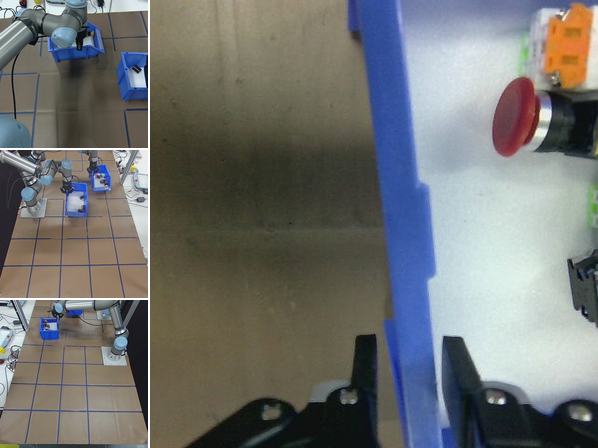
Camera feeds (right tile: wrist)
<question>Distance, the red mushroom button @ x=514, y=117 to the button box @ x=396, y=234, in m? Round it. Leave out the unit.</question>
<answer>0.10</answer>
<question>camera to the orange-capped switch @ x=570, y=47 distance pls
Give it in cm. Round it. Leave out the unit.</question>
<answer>20</answer>
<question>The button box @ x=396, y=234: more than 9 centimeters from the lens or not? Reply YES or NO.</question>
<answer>YES</answer>
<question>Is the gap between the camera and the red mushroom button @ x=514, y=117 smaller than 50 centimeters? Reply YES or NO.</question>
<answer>YES</answer>
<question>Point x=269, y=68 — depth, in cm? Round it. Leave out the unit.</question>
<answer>25</answer>
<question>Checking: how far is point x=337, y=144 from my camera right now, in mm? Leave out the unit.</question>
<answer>256</answer>
